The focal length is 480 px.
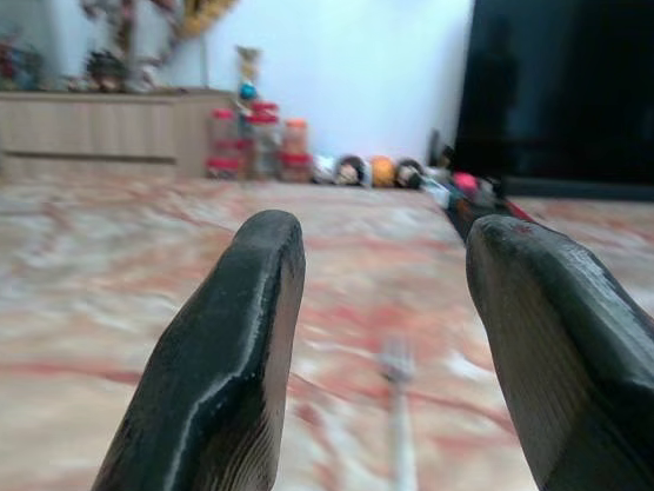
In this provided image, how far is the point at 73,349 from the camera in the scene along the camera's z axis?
37.3 cm

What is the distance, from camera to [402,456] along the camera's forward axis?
280 millimetres

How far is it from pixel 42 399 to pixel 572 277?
350 millimetres

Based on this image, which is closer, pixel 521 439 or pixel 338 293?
pixel 521 439

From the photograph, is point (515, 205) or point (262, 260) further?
point (515, 205)

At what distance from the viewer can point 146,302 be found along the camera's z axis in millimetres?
456

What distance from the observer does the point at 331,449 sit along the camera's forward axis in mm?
283

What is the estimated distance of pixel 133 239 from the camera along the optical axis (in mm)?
643

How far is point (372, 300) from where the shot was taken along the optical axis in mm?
486

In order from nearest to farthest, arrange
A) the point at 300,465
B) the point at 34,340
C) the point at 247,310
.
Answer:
the point at 247,310 → the point at 300,465 → the point at 34,340

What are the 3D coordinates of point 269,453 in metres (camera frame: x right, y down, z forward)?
(-0.008, 0.030, 0.068)

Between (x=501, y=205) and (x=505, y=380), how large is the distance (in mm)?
902

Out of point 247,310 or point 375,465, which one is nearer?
point 247,310

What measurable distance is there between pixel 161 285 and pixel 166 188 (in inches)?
19.18

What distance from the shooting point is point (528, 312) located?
0.07 metres

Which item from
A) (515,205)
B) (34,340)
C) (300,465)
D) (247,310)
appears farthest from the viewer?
(515,205)

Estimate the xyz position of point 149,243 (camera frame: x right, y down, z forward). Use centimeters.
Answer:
(-23.9, -0.3, 63.5)

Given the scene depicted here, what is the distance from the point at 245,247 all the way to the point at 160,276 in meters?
0.48

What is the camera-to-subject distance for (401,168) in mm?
1293

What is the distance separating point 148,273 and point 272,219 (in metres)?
0.47

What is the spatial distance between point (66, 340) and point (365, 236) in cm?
42.9

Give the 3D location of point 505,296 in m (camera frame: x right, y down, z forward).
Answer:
(0.030, 0.009, 0.082)

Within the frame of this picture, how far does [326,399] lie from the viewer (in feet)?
1.06
